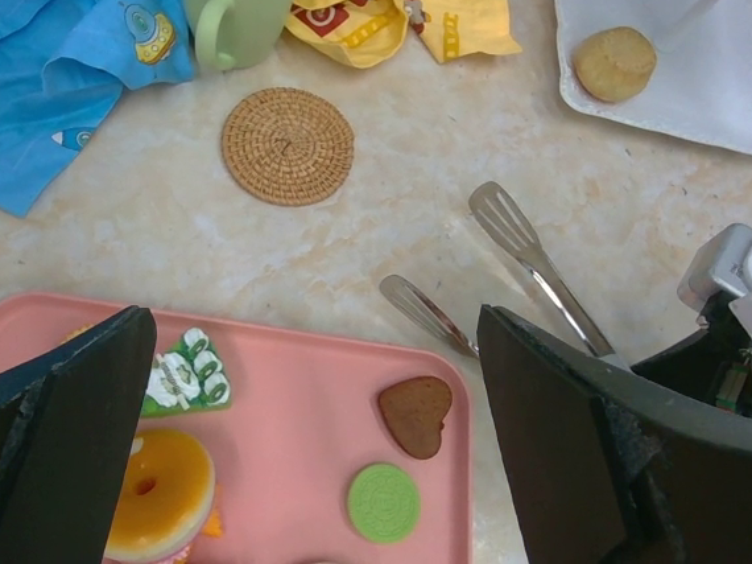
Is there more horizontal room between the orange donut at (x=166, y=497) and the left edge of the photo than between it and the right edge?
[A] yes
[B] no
B
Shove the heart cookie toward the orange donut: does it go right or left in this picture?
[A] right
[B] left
B
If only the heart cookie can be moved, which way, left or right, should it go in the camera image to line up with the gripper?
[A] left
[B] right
A
